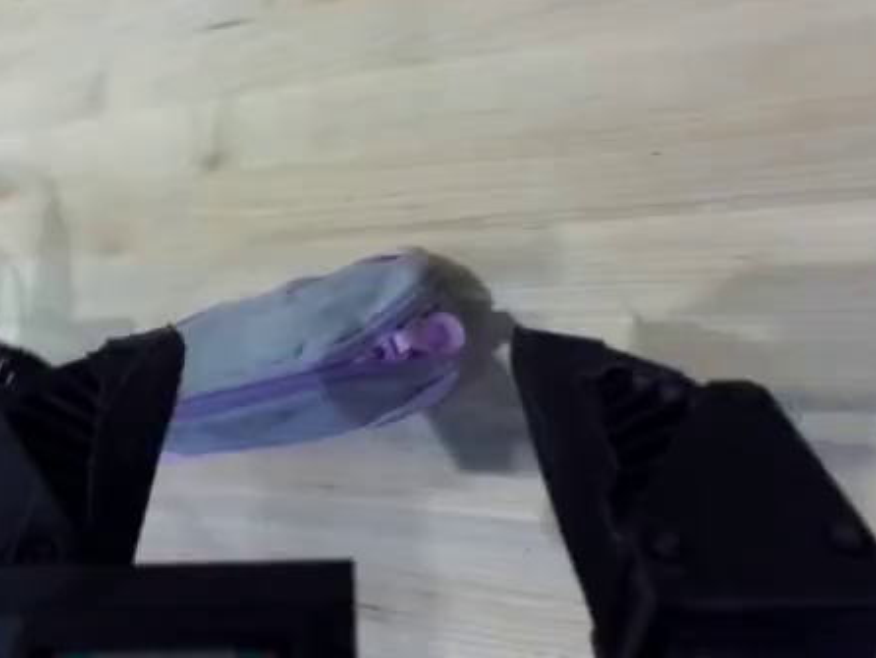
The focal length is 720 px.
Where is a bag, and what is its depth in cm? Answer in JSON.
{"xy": [323, 356], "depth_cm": 31.1}
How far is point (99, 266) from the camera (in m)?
0.464
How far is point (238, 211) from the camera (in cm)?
42.5
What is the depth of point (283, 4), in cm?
42.0
